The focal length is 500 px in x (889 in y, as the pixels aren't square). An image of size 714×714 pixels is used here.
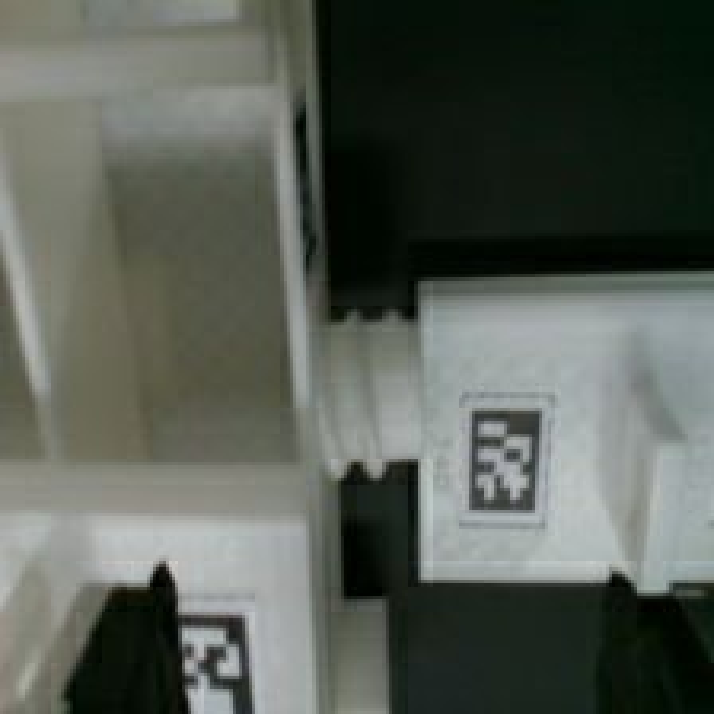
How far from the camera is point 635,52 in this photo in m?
0.133

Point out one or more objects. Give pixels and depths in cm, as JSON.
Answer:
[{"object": "ribbed peg", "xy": [374, 393], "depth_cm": 11.6}]

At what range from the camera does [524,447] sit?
148mm

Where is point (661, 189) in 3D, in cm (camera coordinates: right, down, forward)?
(8.3, -2.5, 14.1)

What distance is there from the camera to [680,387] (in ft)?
0.463

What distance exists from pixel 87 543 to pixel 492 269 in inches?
4.38

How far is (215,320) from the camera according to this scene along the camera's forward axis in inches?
6.05

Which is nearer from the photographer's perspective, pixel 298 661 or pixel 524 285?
pixel 298 661

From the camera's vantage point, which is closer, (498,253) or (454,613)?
(498,253)

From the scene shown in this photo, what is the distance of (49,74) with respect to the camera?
0.091 meters

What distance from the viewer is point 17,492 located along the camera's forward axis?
0.368ft

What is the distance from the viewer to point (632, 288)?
13.8 cm

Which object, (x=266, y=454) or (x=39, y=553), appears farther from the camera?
(x=266, y=454)

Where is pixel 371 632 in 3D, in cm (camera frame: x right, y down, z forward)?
(0.3, 5.3, 16.8)

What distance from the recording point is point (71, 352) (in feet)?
0.413

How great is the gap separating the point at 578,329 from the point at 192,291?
0.112 m

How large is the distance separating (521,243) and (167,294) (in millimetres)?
105
